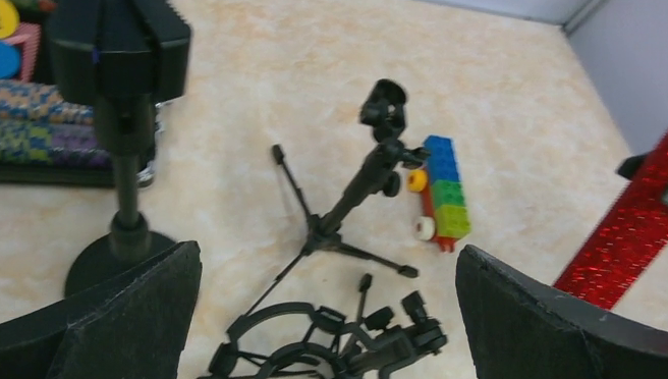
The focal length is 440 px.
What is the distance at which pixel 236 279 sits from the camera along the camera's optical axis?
1.382ft

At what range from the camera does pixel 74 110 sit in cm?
40.0

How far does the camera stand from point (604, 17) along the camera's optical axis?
0.889 m

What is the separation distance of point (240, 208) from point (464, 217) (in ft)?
0.819

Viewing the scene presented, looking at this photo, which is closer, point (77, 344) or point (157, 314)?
point (77, 344)

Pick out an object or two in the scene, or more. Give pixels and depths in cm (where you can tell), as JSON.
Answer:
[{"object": "black shock-mount ring", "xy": [308, 377]}, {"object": "round-based stand", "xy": [117, 46], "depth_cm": 12.4}, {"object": "multicoloured block toy", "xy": [440, 195], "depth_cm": 50.8}]

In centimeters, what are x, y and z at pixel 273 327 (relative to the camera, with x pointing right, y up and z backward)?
(-5.8, -13.1, -41.3)

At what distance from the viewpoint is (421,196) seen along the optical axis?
1.810ft

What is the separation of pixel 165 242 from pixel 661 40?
0.895m

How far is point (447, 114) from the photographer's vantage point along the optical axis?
0.651 m

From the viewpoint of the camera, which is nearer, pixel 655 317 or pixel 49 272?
pixel 49 272

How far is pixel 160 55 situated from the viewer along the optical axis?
13.0 centimetres

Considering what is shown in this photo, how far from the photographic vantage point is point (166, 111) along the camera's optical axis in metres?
0.485

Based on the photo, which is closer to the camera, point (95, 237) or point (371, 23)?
point (95, 237)

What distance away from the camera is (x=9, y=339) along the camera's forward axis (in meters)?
0.068

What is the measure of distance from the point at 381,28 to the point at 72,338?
0.691 m

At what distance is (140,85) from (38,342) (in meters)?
0.089

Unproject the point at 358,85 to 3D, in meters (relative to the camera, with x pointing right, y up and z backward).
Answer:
(0.034, 0.144, -0.614)
